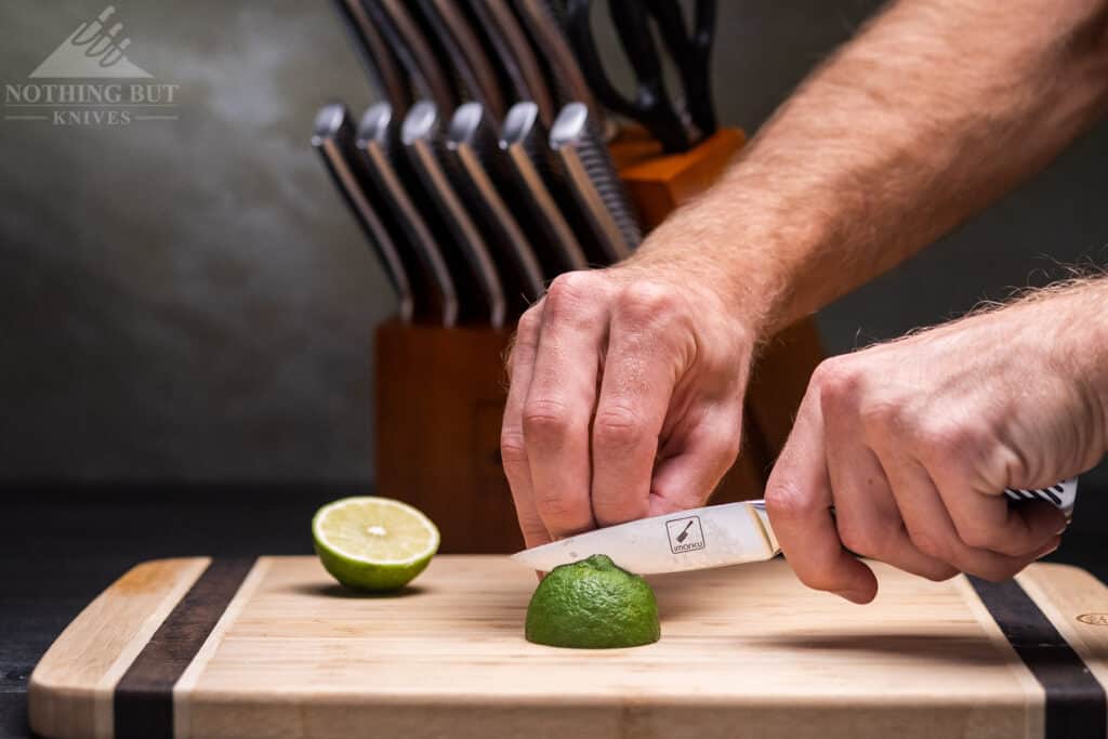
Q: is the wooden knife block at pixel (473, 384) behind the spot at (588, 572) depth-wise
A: yes
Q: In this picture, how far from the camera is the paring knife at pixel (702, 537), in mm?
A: Roughly 909 millimeters from the viewpoint.
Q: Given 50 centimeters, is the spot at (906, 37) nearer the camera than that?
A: no
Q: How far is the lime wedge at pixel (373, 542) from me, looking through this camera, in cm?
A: That's 100.8 centimeters.
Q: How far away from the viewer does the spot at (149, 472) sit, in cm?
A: The depth is 150.7 centimeters.
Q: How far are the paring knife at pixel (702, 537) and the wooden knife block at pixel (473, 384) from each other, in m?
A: My estimate is 0.279 meters.
